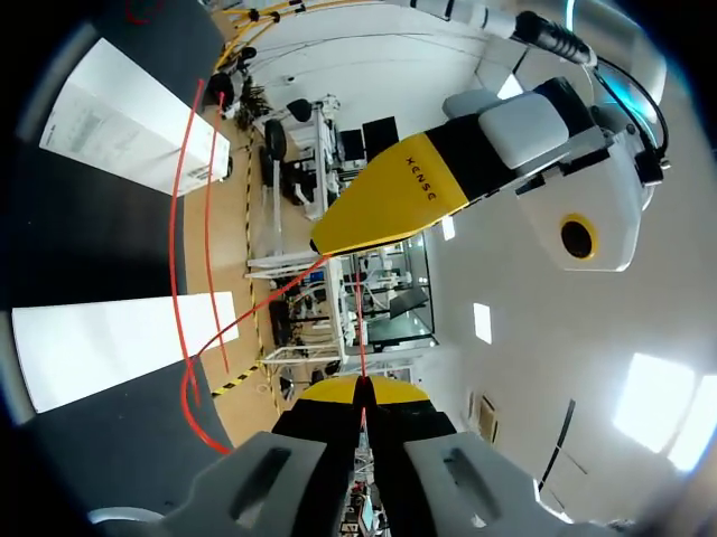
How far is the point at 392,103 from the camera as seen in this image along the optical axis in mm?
2629

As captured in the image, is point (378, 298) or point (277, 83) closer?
point (277, 83)

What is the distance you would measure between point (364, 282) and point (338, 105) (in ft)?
6.720

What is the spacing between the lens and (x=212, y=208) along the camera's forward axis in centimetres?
137.1

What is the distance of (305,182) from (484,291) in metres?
2.989

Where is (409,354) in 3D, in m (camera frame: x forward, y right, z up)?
(4.530, 0.908, -1.622)

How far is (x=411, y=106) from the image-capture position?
2.730 metres

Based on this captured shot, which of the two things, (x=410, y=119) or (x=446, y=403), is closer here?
(x=410, y=119)

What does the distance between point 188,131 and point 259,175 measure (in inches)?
89.80

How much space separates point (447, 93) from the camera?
238.5cm

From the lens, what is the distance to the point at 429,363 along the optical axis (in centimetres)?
437.8

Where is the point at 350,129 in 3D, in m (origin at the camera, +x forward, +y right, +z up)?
(3.178, -0.223, 2.248)

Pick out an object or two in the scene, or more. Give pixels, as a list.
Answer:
- red strap (360, 336)

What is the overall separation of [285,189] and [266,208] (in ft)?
2.212

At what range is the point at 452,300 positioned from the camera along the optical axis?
468.9 cm

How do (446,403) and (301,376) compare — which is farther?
(446,403)

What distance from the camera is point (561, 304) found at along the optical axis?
1612 mm

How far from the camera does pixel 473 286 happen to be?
3662 millimetres
